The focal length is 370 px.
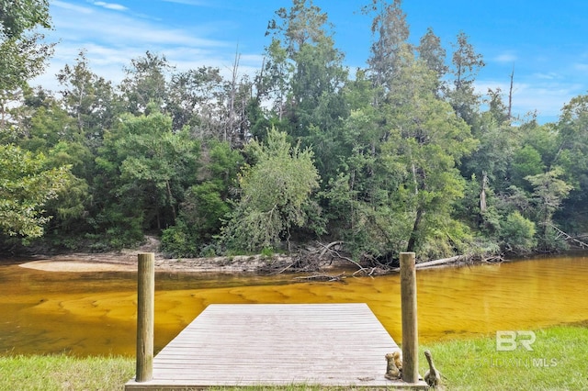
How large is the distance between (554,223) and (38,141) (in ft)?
116

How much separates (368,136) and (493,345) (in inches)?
647

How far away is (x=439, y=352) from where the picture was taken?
16.5 feet

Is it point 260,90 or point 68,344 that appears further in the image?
point 260,90

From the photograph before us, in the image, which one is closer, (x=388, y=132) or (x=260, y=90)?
(x=388, y=132)

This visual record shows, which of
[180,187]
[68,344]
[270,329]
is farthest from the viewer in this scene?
[180,187]

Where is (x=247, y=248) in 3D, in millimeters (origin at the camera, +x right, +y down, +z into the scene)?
(-2383, 2714, 19000)

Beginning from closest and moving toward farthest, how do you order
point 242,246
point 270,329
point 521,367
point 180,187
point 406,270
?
1. point 406,270
2. point 521,367
3. point 270,329
4. point 242,246
5. point 180,187

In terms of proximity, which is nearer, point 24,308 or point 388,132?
point 24,308

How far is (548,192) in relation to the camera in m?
22.9

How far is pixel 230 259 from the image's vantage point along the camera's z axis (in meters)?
18.8

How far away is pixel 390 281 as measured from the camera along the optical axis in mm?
14008

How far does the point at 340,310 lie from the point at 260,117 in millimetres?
19906

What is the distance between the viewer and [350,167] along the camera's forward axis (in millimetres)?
20719

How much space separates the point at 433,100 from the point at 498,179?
12484 mm

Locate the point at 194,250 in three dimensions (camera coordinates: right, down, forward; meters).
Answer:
(-5.64, 3.09, 20.92)

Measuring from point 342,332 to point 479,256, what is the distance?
17.4 meters

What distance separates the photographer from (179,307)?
977 cm

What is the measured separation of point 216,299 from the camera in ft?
35.5

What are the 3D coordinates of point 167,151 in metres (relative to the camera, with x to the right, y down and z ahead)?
(-7.82, -2.70, 22.91)

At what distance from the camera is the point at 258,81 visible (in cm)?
2834

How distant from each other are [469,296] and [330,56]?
737 inches

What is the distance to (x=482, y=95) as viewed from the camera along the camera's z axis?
1109 inches
